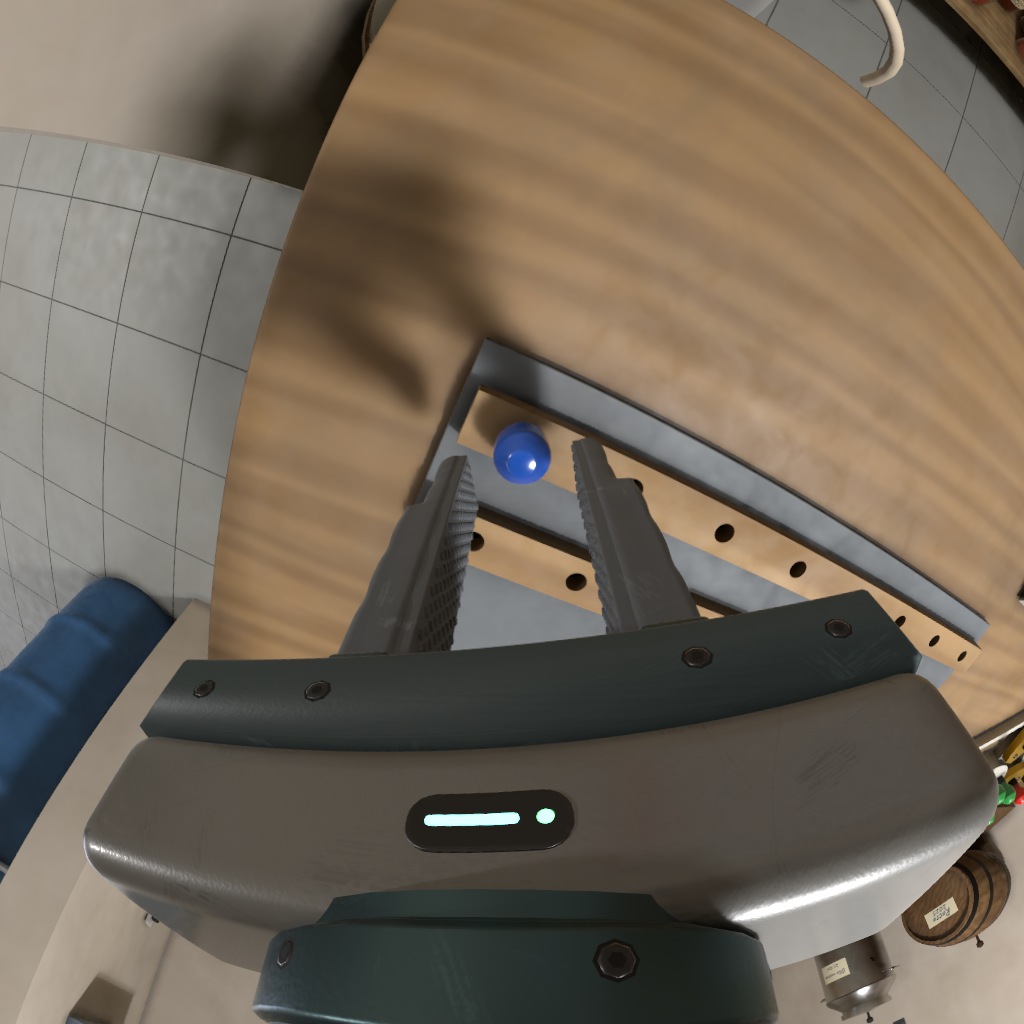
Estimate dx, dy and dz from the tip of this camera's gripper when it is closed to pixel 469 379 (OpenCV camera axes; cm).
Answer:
(-2.5, -4.8, 3.4)

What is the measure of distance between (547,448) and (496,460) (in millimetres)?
22

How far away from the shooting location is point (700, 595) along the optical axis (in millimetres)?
295

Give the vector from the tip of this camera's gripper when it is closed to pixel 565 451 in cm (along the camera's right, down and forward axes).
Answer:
(2.1, -1.4, 3.4)

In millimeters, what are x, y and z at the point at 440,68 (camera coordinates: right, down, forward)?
(-34, -210, 179)

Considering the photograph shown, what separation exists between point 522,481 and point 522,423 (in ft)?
0.084

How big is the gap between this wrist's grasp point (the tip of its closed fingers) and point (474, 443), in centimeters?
4.4

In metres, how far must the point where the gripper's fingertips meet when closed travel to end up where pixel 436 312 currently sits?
0.095

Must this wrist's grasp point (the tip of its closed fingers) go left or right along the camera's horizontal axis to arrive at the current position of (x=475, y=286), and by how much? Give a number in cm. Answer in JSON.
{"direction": "left", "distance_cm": 2.2}

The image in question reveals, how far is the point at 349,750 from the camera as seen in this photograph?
6.5 centimetres

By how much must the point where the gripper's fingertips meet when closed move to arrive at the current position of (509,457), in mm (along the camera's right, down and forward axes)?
(-6, -7, 3)

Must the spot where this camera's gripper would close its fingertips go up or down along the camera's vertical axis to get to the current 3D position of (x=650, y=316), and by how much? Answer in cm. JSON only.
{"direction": "up", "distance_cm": 8.1}

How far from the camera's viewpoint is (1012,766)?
0.444 metres

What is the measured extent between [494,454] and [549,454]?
23 mm

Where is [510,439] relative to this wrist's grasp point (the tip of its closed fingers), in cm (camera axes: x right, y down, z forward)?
(-0.5, -1.5, 0.4)

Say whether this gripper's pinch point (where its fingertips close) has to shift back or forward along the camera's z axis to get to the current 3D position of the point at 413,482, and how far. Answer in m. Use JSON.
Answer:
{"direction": "forward", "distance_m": 0.068}

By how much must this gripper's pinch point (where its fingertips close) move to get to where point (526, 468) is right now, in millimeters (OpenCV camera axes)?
(1, -3, 4)

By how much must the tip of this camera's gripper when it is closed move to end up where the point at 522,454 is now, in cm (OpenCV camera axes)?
(0.0, -0.8, 0.1)

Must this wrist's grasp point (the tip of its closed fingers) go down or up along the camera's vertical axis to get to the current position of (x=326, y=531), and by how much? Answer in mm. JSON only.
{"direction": "down", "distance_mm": 26}

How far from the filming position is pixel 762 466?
0.878ft
